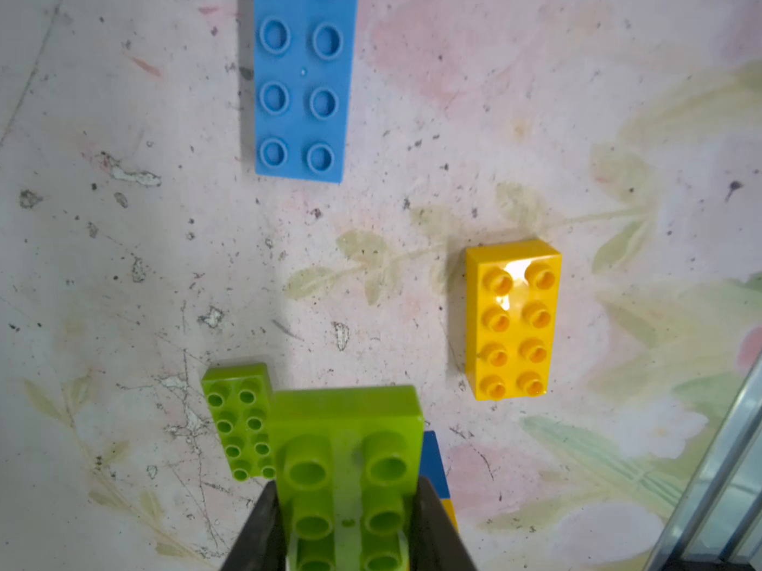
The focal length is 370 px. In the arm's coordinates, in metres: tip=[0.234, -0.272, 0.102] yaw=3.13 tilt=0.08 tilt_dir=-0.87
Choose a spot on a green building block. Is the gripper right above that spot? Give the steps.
Green building block: at (236, 387)
Where the gripper would land: (346, 501)
Gap right in the picture: about -0.060 m
Gap up in the picture: about -0.027 m, ignoring height (the point only appears above the landing spot because of the viewpoint)
Picture right, in the arm's axes = (cos(yaw), sin(yaw)) = (cos(3.13), sin(3.13)) = (-1.000, 0.012)
Picture up, in the arm's axes = (-sin(yaw), cos(yaw)) = (-0.012, -1.000)
Move = gap right * picture right + gap up * picture up = -0.060 * (-1.000, 0.012) + (-0.027) * (-0.012, -1.000) = (0.060, 0.026) m
Goal = tip + move = (0.234, -0.272) + (0.060, 0.026) = (0.294, -0.246) m
Distance to move = sqrt(0.060^2 + 0.026^2) = 0.065 m
Lined up (within 0.02 m)? 0.065 >= 0.02, so no
